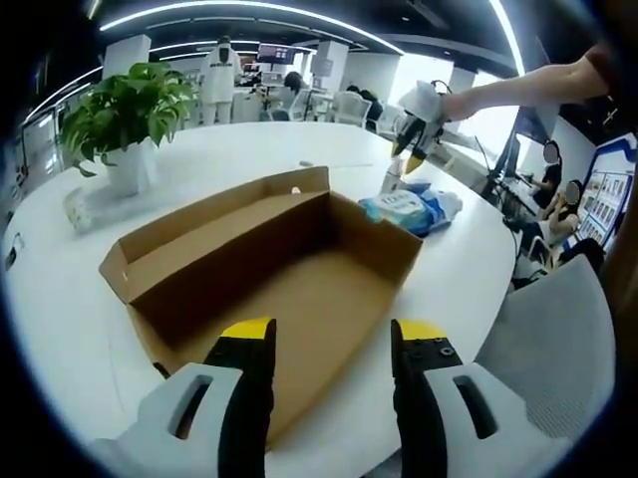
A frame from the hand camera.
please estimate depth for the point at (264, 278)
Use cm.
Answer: 26.6
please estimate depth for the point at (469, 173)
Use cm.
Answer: 202.8
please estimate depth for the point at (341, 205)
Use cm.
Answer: 30.0
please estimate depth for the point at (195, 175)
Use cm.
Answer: 43.9
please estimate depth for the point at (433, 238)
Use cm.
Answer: 42.3
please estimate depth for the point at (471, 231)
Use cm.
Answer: 49.1
